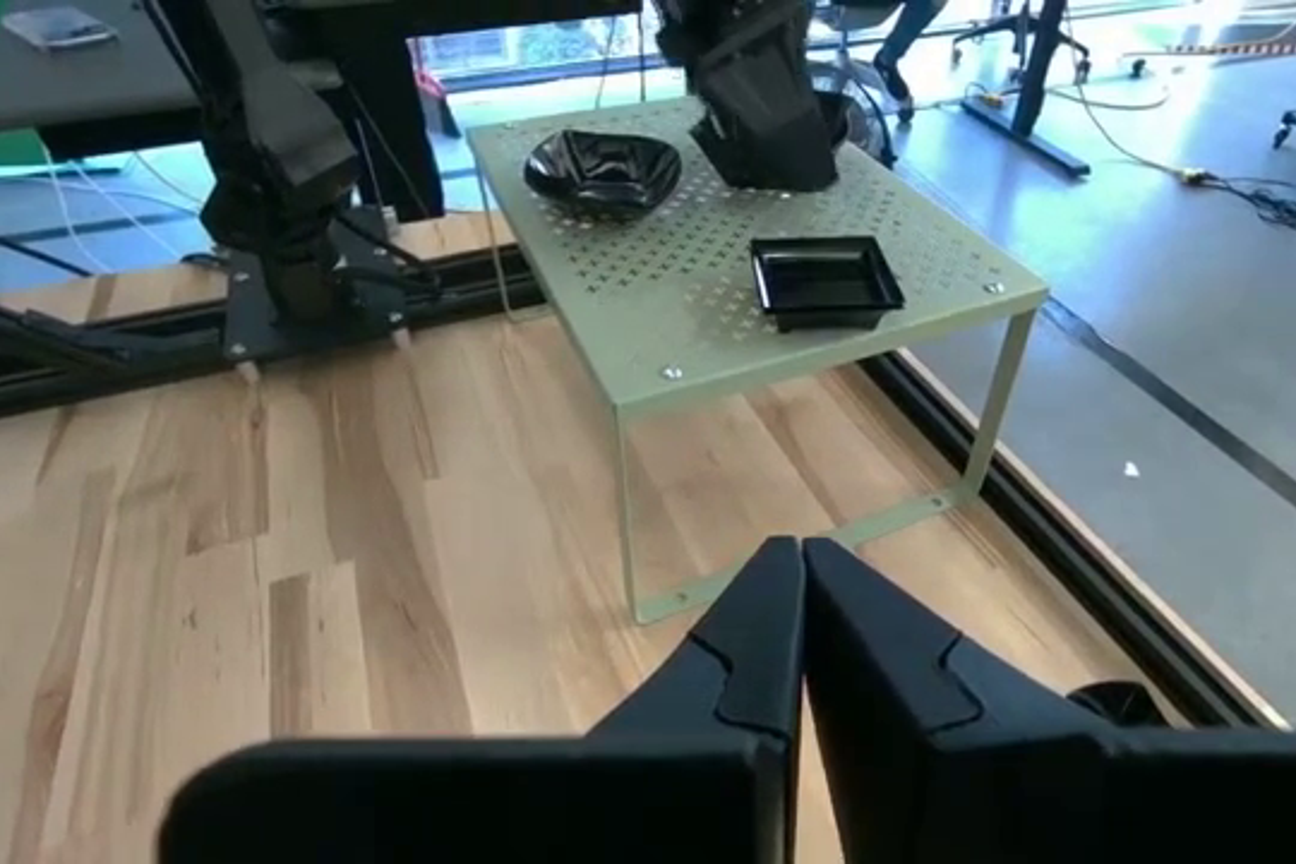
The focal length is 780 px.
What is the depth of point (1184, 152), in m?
3.04
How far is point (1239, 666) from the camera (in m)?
1.40
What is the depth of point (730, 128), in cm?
42.3
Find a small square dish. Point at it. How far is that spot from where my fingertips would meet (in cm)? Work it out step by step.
Where the fingertips would meet: at (811, 569), depth ≈ 10.9 cm
Small square dish: at (824, 279), depth ≈ 36.3 cm
Forward = object depth - fingertip depth = 36.3 - 10.9 = 25.4 cm
Right of the fingertips ≈ 3.1 cm
Down from the fingertips ≈ -9.1 cm
Straight-line distance = sqrt(forward^2 + right^2 + down^2) = sqrt(25.4^2 + 3.1^2 + (-9.1)^2) = 27.2 cm
